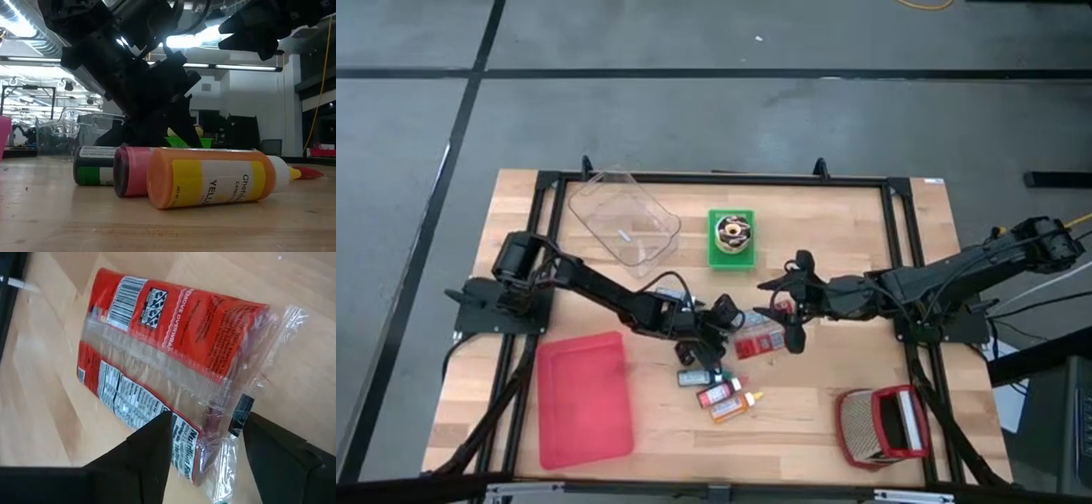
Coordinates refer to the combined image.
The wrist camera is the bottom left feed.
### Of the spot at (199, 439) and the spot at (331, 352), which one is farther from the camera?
the spot at (199, 439)

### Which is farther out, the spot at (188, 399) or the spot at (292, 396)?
That would be the spot at (188, 399).

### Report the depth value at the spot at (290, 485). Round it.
Maybe 6 cm.

